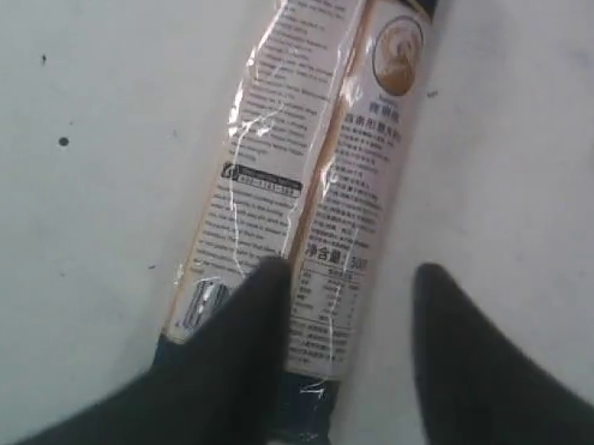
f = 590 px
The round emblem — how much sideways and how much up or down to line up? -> 2.5 cm to the right and 1.0 cm up, then it's aligned.
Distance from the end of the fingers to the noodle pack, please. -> 17.9 cm, roughly.
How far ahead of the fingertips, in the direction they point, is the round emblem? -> Estimated 21.4 cm.
